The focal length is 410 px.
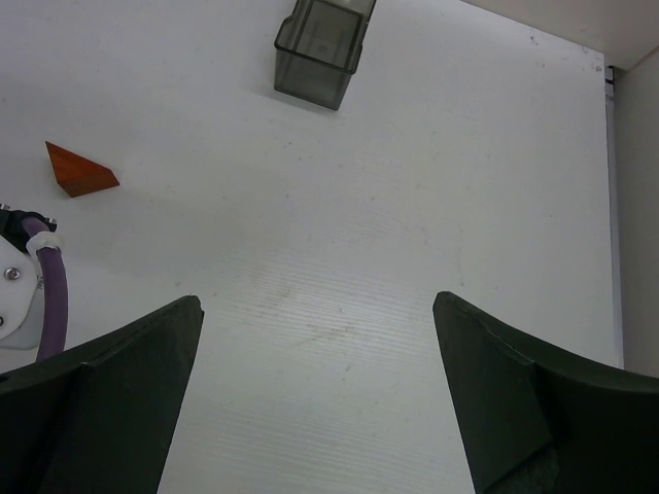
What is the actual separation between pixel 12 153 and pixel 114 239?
0.394 feet

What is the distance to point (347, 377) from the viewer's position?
0.357 m

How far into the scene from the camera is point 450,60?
1.623ft

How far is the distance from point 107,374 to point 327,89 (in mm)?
374

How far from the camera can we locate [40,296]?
0.171 m

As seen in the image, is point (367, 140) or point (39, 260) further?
point (367, 140)

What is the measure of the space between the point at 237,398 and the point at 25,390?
0.936 feet

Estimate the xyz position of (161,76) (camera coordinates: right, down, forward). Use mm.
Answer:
(-172, -175, 408)

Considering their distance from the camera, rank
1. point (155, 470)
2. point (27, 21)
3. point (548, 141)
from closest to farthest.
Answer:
point (155, 470)
point (27, 21)
point (548, 141)

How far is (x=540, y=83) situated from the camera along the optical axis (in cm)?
51.5

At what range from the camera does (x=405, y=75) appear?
473mm

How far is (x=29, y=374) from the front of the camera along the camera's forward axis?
7.9 cm

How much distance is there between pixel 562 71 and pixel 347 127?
320mm

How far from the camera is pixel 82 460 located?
0.079 m

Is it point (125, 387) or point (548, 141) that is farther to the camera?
point (548, 141)

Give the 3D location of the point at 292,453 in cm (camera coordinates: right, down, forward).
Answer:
(-3.1, 16.6, 32.9)

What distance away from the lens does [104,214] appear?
1.165ft

